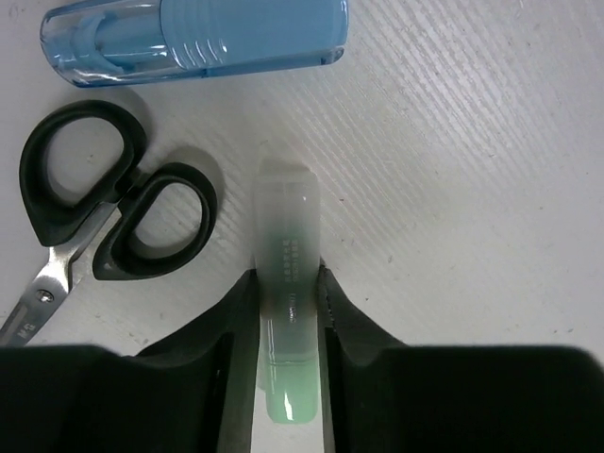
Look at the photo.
<question>Any idea how far point column 219, row 38 is from point column 50, row 51 in inches?</question>
<answer>1.9 inches.</answer>
<question>depth of point column 219, row 38
I need it in inches.</question>
<answer>3.7 inches.</answer>
<question>Compute the depth of point column 379, row 90 in camera coordinates. I need it in inches.</question>
<answer>4.5 inches.</answer>
